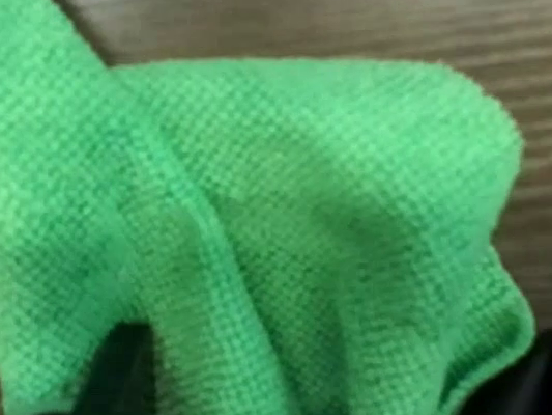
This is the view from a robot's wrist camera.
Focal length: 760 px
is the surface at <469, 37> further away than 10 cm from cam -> yes
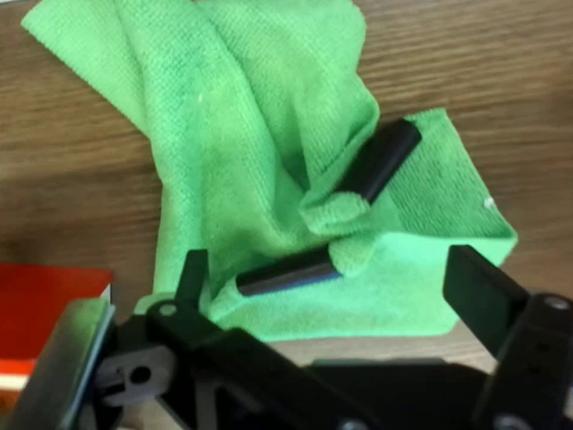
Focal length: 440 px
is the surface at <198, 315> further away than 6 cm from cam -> yes
